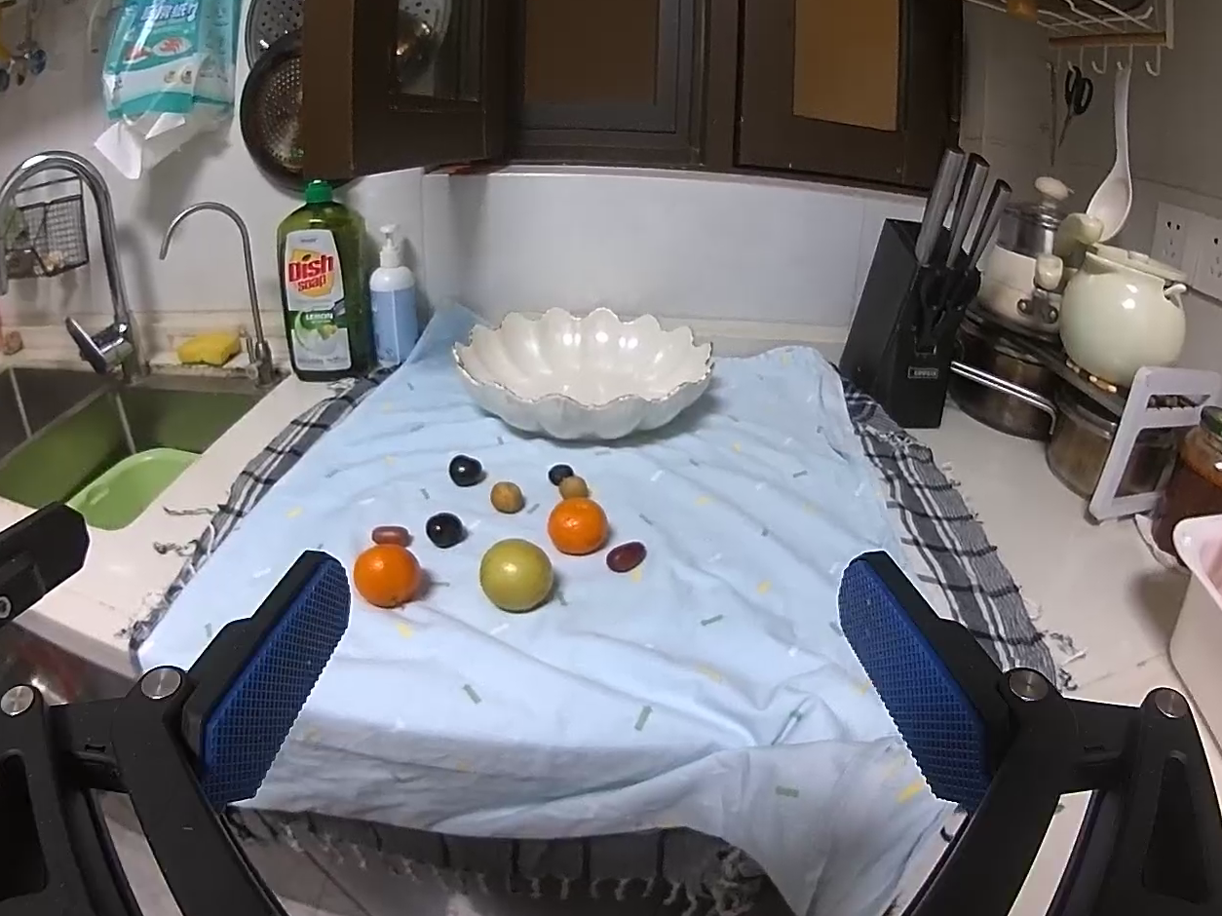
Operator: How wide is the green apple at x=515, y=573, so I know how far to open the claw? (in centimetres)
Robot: 4.8 centimetres
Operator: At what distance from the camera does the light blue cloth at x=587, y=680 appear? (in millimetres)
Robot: 319 millimetres
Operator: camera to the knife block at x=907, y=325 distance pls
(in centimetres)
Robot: 61.4 centimetres
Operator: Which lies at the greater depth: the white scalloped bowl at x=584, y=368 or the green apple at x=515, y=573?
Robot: the white scalloped bowl
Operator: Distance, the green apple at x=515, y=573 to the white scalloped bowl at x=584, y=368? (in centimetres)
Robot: 41.2 centimetres
